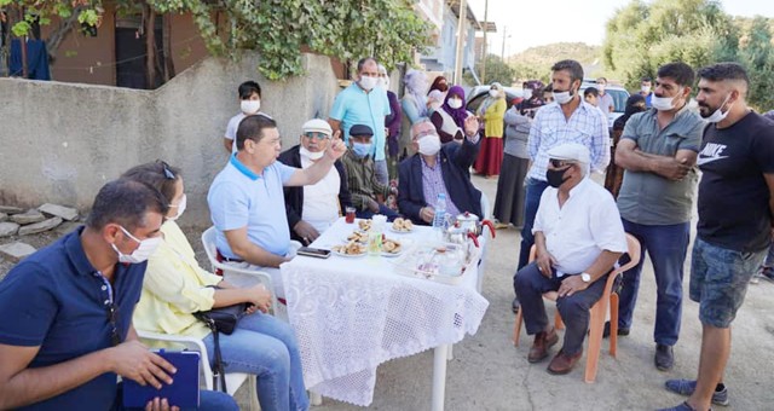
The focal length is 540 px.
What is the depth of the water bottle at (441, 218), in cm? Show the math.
Opposite edges: (445, 193), (440, 236)
Actual size parallel to the image plane ≈ 29.2 cm
Size in pixels = √((445 - 440)² + (236 - 193)²) = 43 px
Depth = focal length × actual size / size in pixels = 540 × 29.2 / 43 = 366.7 cm
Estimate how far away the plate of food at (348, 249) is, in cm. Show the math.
Opposite edges: (331, 249), (366, 249)
Actual size parallel to the image plane ≈ 19.5 cm
Size in pixels = 366 - 331 = 35 px
Depth = focal length × actual size / size in pixels = 540 × 19.5 / 35 = 300.9 cm
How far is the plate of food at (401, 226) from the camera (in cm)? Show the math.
Opposite edges: (390, 225), (413, 225)
Actual size parallel to the image plane ≈ 15.0 cm
Size in pixels = 413 - 390 = 23 px
Depth = focal length × actual size / size in pixels = 540 × 15.0 / 23 = 352.2 cm
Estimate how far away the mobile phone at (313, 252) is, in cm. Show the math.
Opposite edges: (297, 250), (330, 254)
Actual size parallel to the image plane ≈ 18.5 cm
Size in pixels = √((330 - 297)² + (254 - 250)²) = 33 px
Depth = focal length × actual size / size in pixels = 540 × 18.5 / 33 = 302.7 cm
